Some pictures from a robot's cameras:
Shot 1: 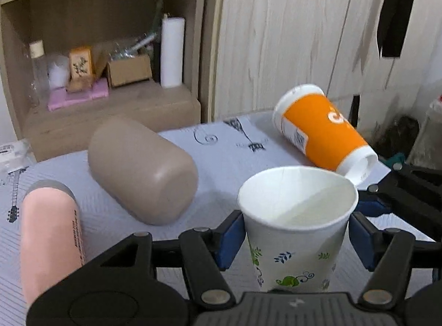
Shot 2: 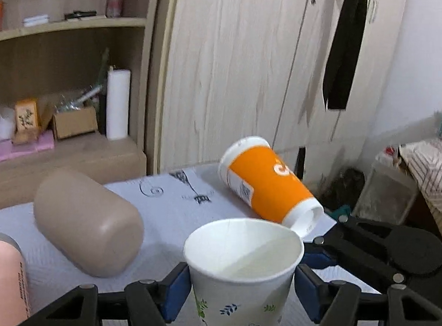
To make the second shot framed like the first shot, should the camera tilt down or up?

Down

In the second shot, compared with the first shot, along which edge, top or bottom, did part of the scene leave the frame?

Bottom

